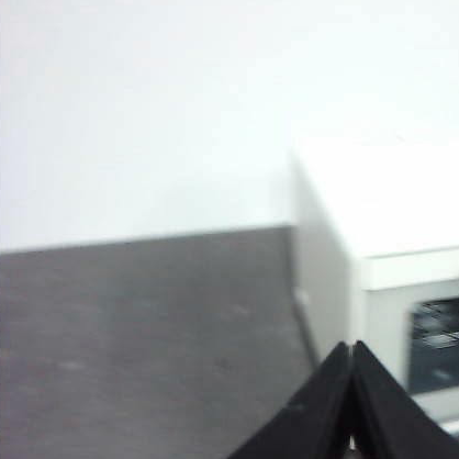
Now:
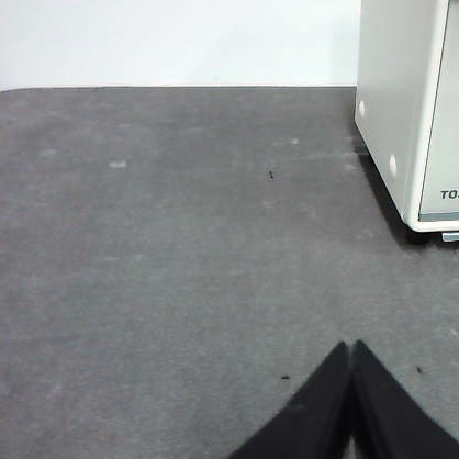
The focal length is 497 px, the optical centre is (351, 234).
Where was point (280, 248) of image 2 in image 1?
out of view
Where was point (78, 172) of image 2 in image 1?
[33, 381]
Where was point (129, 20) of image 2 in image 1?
[73, 189]
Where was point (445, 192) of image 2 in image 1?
hidden
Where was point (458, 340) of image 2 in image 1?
out of view
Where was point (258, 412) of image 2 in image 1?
out of view
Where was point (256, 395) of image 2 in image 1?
out of view
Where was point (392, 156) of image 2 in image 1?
hidden
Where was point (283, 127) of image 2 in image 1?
[230, 291]
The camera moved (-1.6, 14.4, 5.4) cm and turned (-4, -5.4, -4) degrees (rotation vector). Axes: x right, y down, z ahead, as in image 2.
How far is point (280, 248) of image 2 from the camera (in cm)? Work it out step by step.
In image 1: out of view, so can't triangulate
Depth ≈ 37.6 cm
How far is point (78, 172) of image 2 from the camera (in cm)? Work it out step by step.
In image 1: (33, 381)
Lens distortion: small
Without the rotation = (33, 381) rotated by (4, 5.4, 4) degrees = (92, 318)
Shift in y = 318 - 172 = 146 px
Pixels from centre = 318 - 234 = 84 px
Depth = (focal length * move down - pixels from centre * move ahead) / shift = (497 * 14.4 - 84 * 5.4) / 146 = (7156.8 - 453.6) / 146 = 6703.2 / 146 = 45.9 cm
